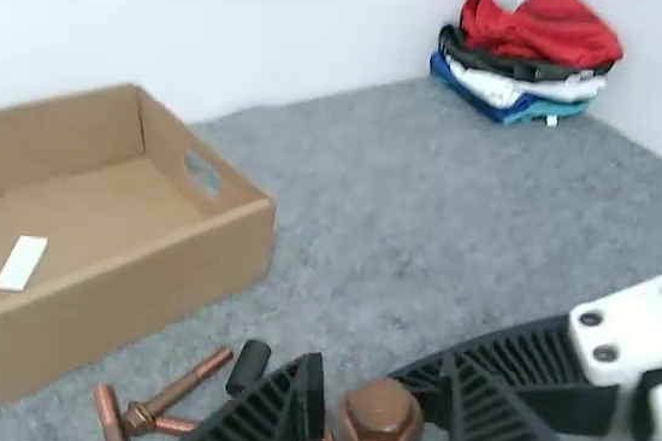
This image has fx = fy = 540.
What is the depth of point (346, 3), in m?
0.57
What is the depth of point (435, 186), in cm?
52.8
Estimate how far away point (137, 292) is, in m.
0.31
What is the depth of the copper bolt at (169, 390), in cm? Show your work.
Real size ≈ 5.9 cm
Opposite edges: (127, 429), (204, 359)
Apparent size = √((204 − 127)² + (429 − 359)²) = 104 px
Depth = focal length × real size / apparent size = 540 × 5.9 / 104 = 30.6 cm
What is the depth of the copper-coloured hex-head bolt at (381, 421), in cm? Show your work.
Real size ≈ 2.0 cm
Opposite edges: (340, 421), (423, 421)
Apparent size = 423 − 340 = 83 px
Depth = focal length × real size / apparent size = 540 × 2.0 / 83 = 13.0 cm
